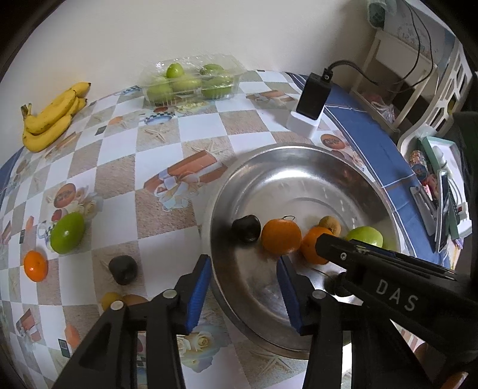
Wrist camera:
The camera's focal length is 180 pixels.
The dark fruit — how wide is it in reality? Maybe 2.6 centimetres.
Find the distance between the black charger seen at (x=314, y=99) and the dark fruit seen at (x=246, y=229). Close to 20.6 centimetres.
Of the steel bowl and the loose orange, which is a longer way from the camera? Farther: the steel bowl
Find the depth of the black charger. Around 21.2 centimetres.
